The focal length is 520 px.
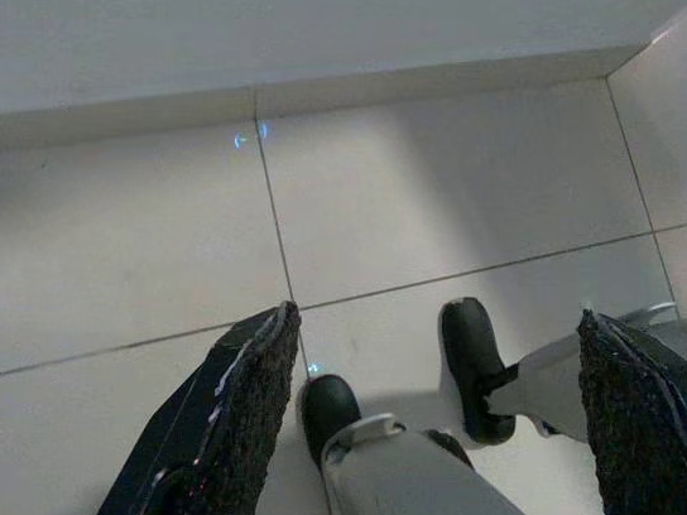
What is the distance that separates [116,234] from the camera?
25.34 inches

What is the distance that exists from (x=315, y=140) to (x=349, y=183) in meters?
0.077

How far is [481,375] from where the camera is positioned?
2.164 ft

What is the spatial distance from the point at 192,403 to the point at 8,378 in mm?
639

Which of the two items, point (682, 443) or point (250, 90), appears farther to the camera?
point (250, 90)

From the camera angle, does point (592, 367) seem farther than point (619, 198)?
No

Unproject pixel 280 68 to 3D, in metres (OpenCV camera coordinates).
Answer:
(-0.076, -0.229, 0.619)

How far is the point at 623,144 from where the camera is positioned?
32.58 inches

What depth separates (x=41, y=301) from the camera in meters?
0.617

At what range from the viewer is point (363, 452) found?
0.320 m

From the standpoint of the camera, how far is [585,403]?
10.6cm

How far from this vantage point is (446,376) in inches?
26.50

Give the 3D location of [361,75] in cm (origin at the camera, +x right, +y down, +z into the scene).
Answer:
(2.4, -24.1, 66.9)

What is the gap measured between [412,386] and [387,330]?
0.079 m

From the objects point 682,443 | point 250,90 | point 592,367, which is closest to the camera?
point 682,443

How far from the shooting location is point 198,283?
0.644 m

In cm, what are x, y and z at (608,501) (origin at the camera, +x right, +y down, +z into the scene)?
(4.7, 4.3, 9.1)

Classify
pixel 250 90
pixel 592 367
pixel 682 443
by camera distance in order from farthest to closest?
pixel 250 90
pixel 592 367
pixel 682 443

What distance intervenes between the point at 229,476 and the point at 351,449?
0.945 feet

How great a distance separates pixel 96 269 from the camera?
63.3 cm

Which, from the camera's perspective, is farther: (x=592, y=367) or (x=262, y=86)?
(x=262, y=86)

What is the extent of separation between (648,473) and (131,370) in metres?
0.621

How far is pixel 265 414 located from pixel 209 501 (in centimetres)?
2.4
